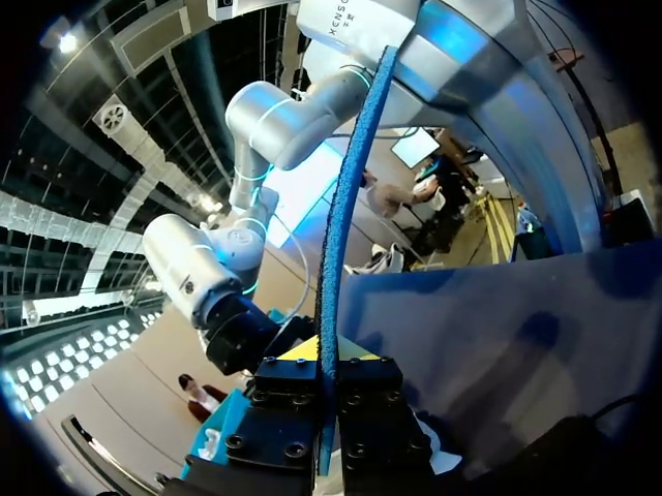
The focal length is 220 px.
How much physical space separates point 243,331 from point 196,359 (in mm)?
2688

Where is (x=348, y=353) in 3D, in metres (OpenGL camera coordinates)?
(0.008, -0.045, -0.090)

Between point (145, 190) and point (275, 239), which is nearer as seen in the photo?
point (275, 239)

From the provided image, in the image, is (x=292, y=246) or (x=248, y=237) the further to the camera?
(x=292, y=246)

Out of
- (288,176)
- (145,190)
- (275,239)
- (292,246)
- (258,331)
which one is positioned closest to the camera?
(258,331)

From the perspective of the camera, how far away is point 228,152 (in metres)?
5.192

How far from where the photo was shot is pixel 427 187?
1.830 metres

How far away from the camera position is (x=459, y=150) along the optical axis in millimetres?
2138

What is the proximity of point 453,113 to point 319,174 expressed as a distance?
148.9 centimetres

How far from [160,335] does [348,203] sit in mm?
2927

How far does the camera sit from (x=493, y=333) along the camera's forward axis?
0.224 meters

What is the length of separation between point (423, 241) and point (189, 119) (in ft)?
16.872

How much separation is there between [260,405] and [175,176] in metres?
5.651

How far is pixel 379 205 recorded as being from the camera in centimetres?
187.6

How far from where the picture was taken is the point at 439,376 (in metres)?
0.255

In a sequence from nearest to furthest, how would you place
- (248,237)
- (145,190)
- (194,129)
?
(248,237) < (145,190) < (194,129)

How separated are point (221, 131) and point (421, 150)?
475.4 cm

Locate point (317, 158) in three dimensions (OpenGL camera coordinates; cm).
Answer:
(-10.2, 79.6, -171.9)

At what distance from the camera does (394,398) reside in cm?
6.4

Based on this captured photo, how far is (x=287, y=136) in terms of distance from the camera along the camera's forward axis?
322 mm

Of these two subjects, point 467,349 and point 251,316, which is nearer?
point 251,316

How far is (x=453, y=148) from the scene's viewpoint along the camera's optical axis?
213.1cm

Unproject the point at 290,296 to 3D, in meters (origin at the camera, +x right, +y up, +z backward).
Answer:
(-0.427, -0.471, -2.344)
